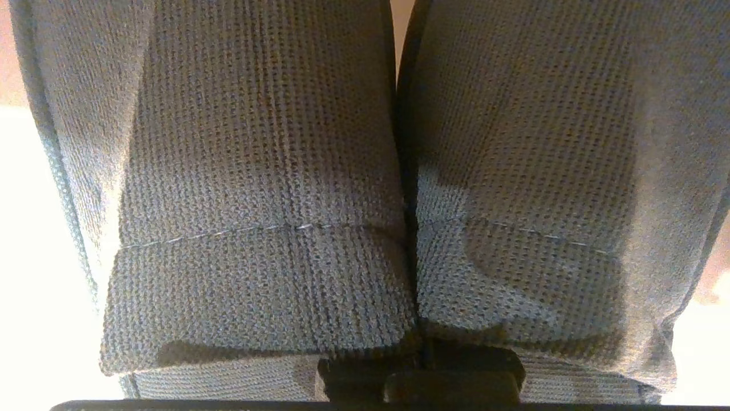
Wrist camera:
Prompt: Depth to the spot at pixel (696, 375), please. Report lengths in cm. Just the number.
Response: 24.0

